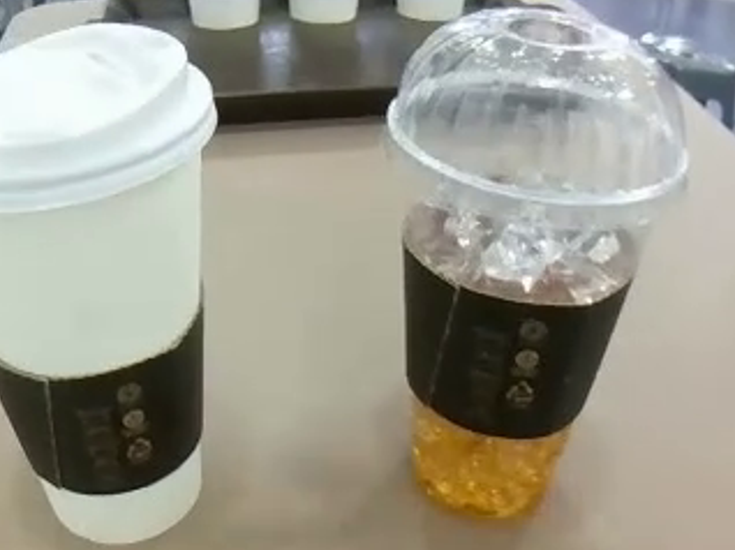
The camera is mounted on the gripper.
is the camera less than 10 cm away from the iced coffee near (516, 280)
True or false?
False
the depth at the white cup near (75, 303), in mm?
215 mm
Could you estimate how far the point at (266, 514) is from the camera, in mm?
305 mm
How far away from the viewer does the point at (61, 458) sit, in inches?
10.0 in
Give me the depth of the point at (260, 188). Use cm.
50.7 cm
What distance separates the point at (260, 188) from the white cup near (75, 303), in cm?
29.8 cm
